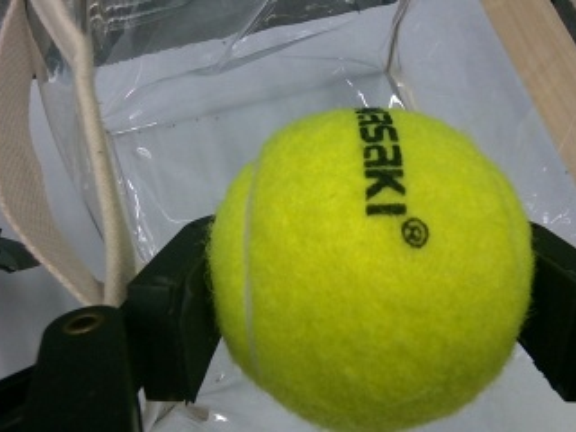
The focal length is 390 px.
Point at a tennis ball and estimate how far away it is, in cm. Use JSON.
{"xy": [371, 245], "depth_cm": 6.1}
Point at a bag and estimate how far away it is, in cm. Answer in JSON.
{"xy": [175, 78], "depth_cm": 31.1}
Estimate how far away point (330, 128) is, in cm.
7.6
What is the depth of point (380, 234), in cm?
6.2
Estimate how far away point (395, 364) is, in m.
0.06
